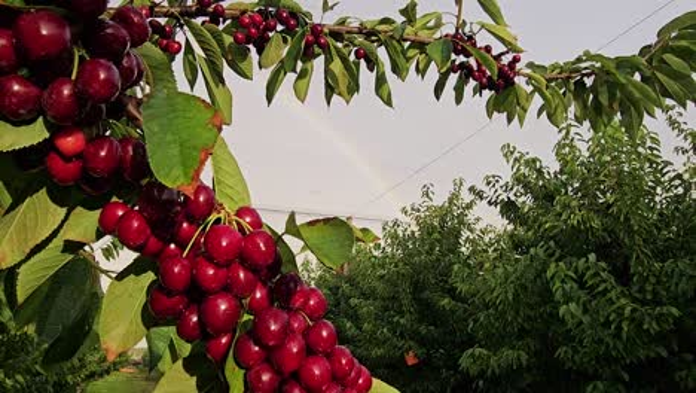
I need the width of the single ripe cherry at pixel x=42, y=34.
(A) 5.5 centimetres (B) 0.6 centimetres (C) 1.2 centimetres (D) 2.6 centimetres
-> D
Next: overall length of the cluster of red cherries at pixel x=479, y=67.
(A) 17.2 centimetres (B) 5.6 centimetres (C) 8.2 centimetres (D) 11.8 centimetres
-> D
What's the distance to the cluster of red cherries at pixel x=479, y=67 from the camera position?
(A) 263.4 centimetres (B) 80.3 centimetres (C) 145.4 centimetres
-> C
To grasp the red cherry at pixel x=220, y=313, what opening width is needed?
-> 2.2 centimetres
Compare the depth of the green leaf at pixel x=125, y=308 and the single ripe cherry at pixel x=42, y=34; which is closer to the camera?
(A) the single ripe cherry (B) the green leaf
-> A
